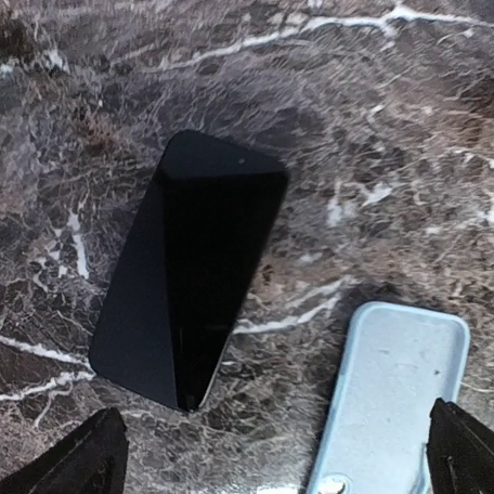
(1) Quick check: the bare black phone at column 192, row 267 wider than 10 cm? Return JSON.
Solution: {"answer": false}
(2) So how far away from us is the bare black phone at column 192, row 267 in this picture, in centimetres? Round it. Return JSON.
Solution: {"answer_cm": 20}
